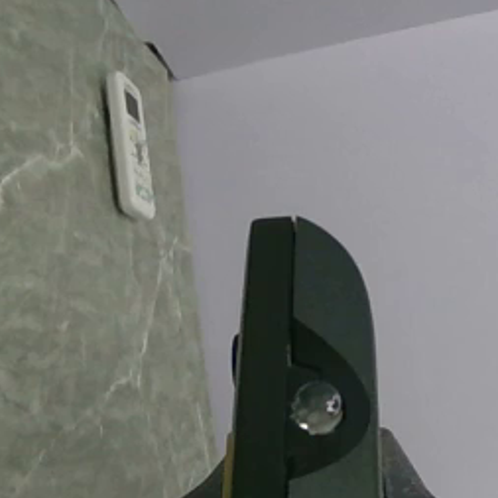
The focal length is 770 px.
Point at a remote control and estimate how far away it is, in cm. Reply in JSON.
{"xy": [128, 132], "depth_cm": 69.3}
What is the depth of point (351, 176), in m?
0.90
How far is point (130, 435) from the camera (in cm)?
63.4
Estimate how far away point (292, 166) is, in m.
0.91
